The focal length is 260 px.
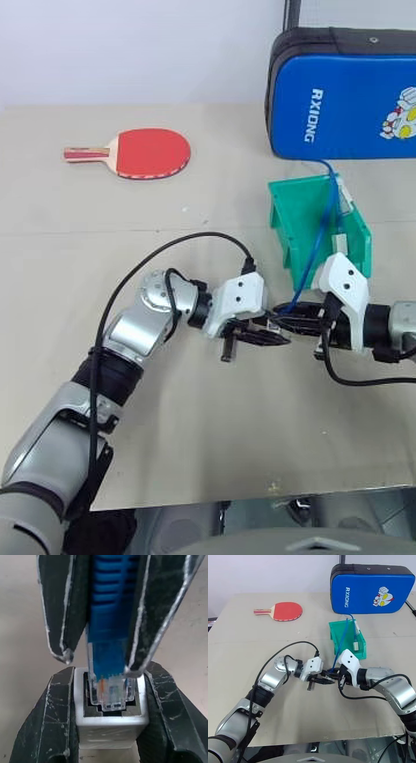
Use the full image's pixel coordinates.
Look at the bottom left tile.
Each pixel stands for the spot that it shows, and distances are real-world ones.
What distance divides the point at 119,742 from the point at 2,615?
0.274ft

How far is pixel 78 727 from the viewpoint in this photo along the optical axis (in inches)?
2.86

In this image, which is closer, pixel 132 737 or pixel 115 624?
pixel 115 624

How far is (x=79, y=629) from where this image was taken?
2.41 inches

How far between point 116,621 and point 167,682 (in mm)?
28

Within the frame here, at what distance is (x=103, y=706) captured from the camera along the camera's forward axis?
74mm

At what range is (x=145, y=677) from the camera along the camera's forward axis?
0.082 meters

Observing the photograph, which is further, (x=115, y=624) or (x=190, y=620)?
(x=190, y=620)

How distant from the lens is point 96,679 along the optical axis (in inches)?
2.76

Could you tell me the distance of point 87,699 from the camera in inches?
3.00

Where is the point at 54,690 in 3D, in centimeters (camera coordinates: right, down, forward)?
(-1.5, 1.0, 7.6)

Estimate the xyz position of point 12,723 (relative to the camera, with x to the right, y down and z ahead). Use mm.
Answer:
(-35, 24, 93)

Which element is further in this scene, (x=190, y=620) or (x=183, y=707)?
(x=190, y=620)

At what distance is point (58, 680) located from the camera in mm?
80

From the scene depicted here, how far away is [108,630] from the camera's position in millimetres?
62

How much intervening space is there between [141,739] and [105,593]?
0.046 m
